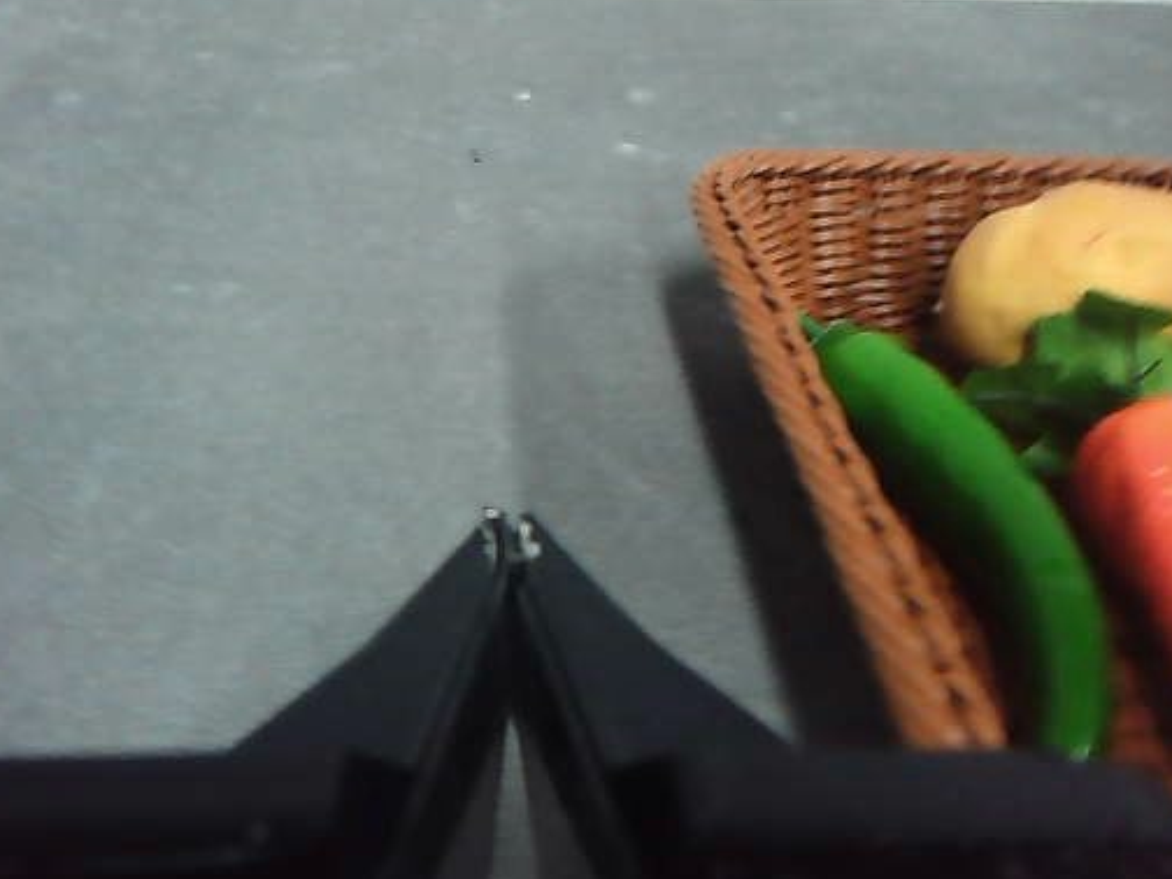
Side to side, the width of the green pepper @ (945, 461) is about 3.1 cm.
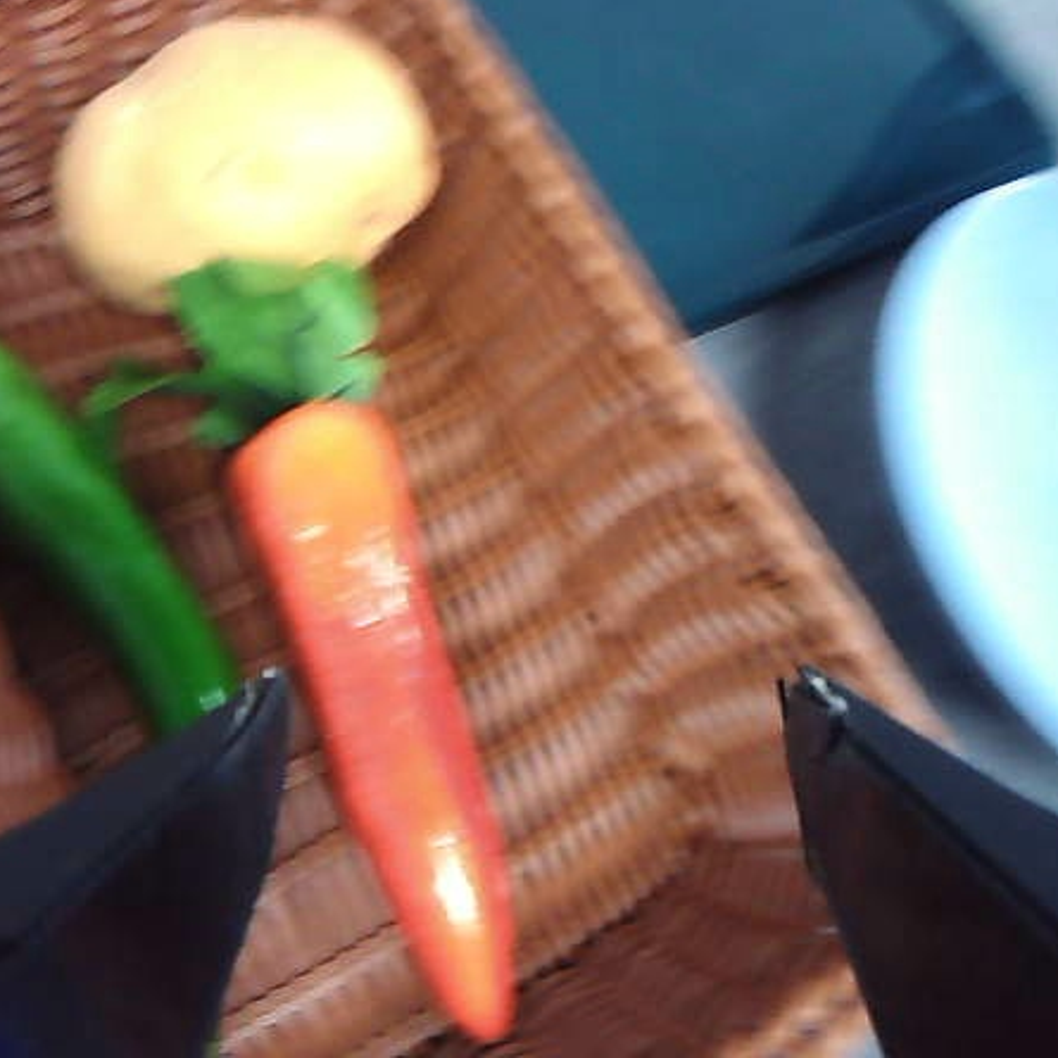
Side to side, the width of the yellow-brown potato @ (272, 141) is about 6.0 cm.
